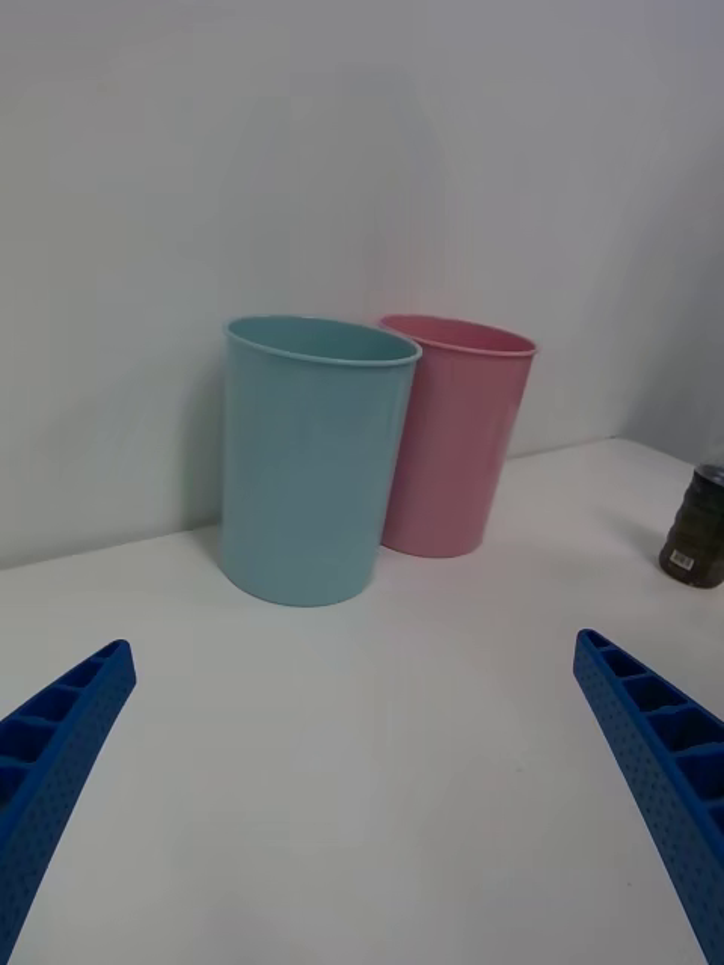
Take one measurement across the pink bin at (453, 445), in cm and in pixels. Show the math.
Physical span ≈ 25.5 cm
Opposite edges: (458, 320), (458, 555)
Span in pixels = 555 - 320 = 235 px
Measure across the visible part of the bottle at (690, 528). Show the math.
Physical span ≈ 11.3 cm
Opposite edges: (690, 480), (690, 585)
Span in pixels = 585 - 480 = 105 px
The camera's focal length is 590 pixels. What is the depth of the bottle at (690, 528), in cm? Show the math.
Distance = focal length · physical span / span in pixels = 590 · 11.3 / 105 = 63.5 cm
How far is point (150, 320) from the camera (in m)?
0.494
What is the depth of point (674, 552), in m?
0.630
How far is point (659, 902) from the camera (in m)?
0.312
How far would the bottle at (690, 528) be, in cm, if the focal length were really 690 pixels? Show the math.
Distance = focal length · physical span / span in pixels = 690 · 11.3 / 105 = 74.3 cm
